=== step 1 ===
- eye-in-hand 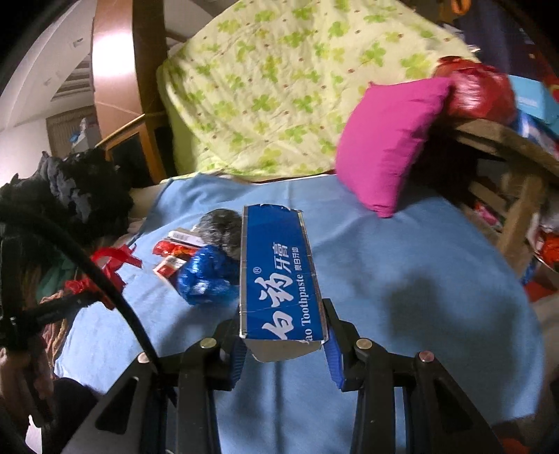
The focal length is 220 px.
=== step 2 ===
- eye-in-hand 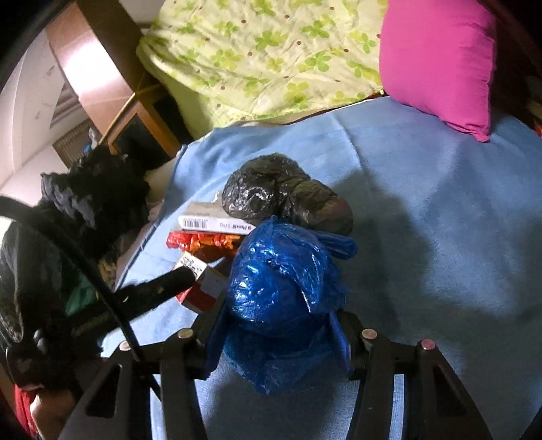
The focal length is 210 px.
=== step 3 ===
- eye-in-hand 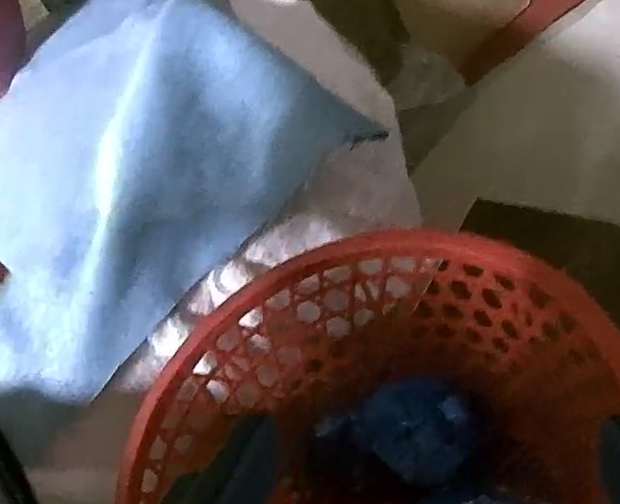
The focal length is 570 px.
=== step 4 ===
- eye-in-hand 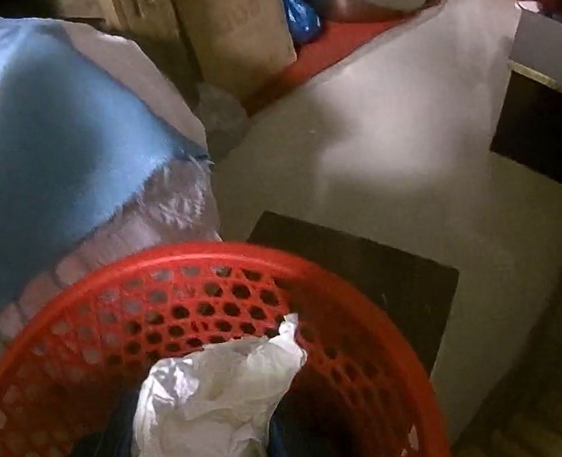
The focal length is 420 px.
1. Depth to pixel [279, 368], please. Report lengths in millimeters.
Approx. 110 mm
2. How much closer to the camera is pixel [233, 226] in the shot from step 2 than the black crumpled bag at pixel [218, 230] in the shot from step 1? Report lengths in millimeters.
127 mm
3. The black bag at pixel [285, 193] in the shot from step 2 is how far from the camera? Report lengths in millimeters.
Approx. 152 mm
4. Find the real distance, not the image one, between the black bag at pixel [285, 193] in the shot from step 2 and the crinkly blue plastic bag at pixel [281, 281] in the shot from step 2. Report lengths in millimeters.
Approx. 79 mm
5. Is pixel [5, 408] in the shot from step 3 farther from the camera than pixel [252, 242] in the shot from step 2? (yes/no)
Yes
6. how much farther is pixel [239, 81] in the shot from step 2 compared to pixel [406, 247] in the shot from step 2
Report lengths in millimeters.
Approx. 470 mm
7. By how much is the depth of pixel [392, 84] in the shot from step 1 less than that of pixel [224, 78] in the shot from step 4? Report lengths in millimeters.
349 mm
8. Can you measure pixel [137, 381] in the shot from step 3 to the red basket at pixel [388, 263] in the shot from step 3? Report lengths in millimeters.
Approx. 153 mm
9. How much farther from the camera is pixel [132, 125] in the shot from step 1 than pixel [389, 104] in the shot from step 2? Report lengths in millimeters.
388 mm
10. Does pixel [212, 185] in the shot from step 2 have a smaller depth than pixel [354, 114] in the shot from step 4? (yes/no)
Yes
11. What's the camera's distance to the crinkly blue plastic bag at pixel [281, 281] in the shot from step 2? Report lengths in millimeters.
Approx. 95 mm
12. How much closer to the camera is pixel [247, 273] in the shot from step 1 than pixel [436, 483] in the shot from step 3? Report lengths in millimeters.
155 mm
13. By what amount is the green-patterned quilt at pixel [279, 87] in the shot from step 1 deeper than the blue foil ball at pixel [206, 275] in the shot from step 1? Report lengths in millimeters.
Approx. 510 mm
